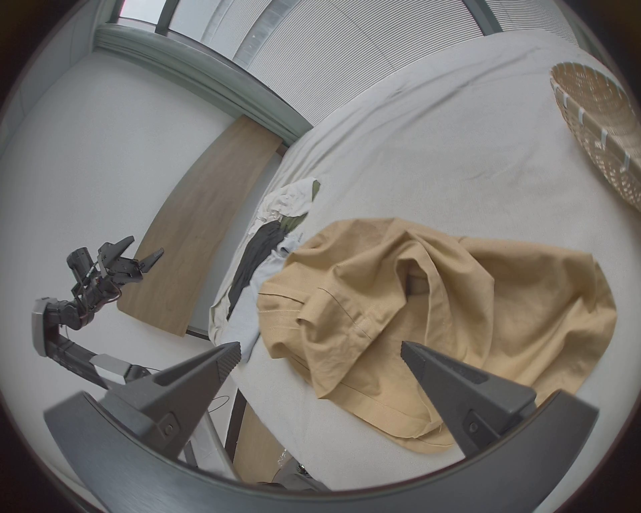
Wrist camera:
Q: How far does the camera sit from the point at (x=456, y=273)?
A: 103 millimetres
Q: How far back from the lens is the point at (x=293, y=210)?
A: 520 millimetres
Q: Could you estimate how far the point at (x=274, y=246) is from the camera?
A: 468 millimetres
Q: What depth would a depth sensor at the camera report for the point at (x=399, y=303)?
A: 143 millimetres
